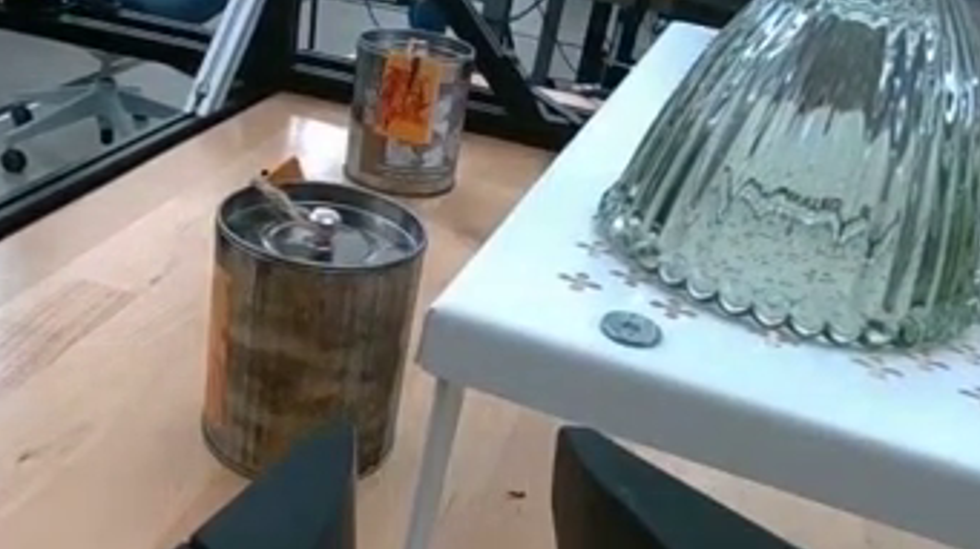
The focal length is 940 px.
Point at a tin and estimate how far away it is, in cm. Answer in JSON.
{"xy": [412, 93], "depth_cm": 56.3}
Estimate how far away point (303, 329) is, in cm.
31.0
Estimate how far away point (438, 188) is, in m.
0.612
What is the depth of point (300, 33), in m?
0.786
